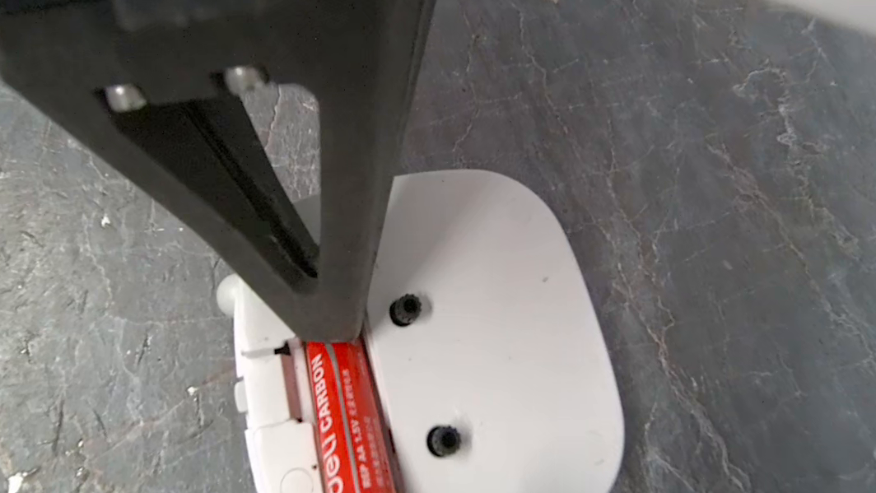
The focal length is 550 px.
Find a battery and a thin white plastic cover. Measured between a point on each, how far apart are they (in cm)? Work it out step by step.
Battery: at (354, 442), depth ≈ 12.7 cm
Thin white plastic cover: at (502, 370), depth ≈ 14.5 cm
Gap across the image ≈ 4.0 cm
Depth gap = 14.5 − 12.7 = 1.8 cm
Straight-line distance = √(gap across the image² + depth gap²) = √(4.0² + 1.8²) = 4.4 cm
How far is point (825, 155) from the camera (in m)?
0.23
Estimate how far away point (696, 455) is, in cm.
17.6
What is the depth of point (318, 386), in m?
0.14
